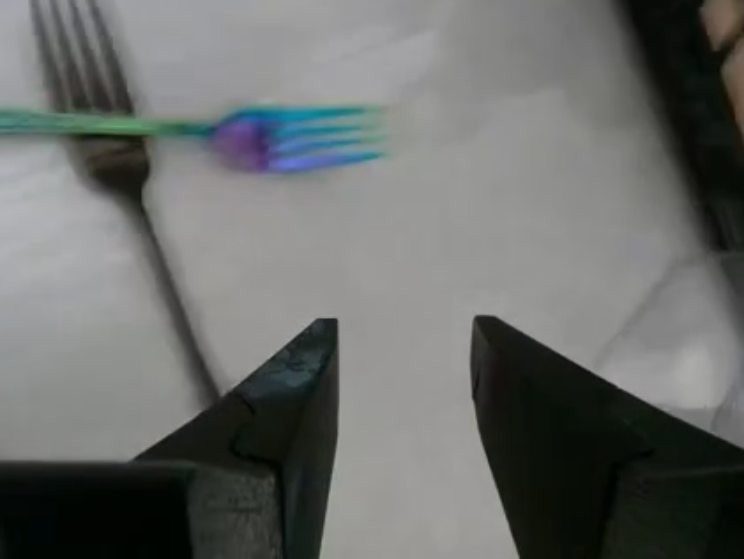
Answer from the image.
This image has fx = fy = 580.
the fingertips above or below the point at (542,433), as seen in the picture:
above
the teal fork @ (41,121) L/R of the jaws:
left
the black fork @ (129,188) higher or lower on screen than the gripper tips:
higher
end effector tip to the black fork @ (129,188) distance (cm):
12.9
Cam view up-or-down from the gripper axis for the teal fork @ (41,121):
up
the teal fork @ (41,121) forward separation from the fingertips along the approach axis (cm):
9.2
